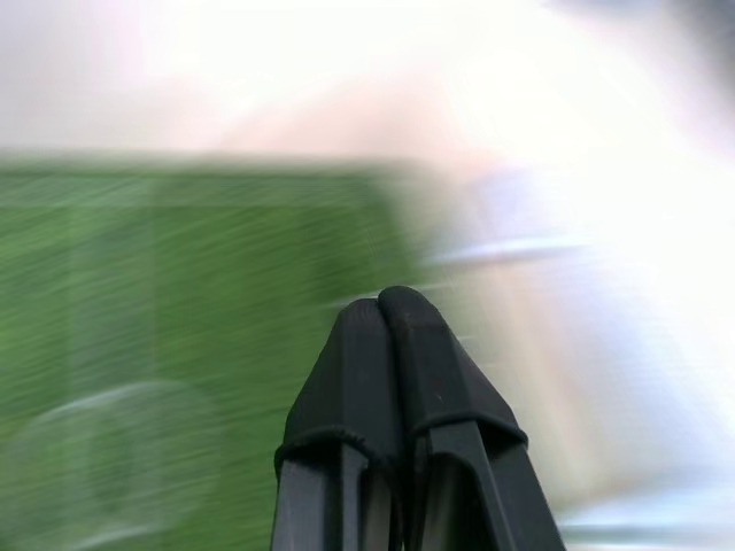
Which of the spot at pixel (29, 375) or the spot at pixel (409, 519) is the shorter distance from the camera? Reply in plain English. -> Of the spot at pixel (409, 519) and the spot at pixel (29, 375), the one nearer the lens is the spot at pixel (409, 519).
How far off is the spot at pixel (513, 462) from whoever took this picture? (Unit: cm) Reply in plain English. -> The distance between the lens and the spot at pixel (513, 462) is 6.1cm.
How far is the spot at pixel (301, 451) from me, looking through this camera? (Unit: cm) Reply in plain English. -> The spot at pixel (301, 451) sits 6.1cm from the camera.
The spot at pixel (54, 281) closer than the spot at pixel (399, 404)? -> nope
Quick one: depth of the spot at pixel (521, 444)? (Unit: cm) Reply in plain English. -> Relative to the camera, the spot at pixel (521, 444) sits at a depth of 6.4cm.
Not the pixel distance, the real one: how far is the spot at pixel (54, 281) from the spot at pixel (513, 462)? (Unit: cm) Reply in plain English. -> The vector from the spot at pixel (54, 281) to the spot at pixel (513, 462) has a length of 14.7cm.
